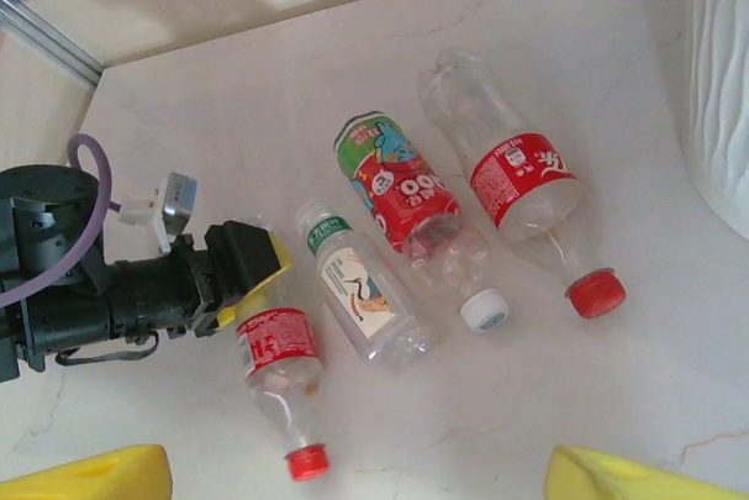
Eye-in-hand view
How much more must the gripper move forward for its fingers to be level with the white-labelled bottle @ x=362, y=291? Looks like 24.7 cm.
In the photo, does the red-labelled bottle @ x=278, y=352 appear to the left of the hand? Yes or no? Yes.
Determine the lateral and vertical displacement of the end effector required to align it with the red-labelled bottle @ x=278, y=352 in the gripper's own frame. In the gripper frame, pointing the fingers straight at the red-labelled bottle @ x=278, y=352 calls for a shift of 6.0 cm left and 13.2 cm down.
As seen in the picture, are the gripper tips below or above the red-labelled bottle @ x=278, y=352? The gripper tips appear below the red-labelled bottle @ x=278, y=352 in the picture.
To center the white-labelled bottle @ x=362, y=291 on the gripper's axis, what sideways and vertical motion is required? The gripper should go 0.4 cm right and 8.3 cm down.
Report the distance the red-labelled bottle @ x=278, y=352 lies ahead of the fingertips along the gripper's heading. 24.2 cm more.
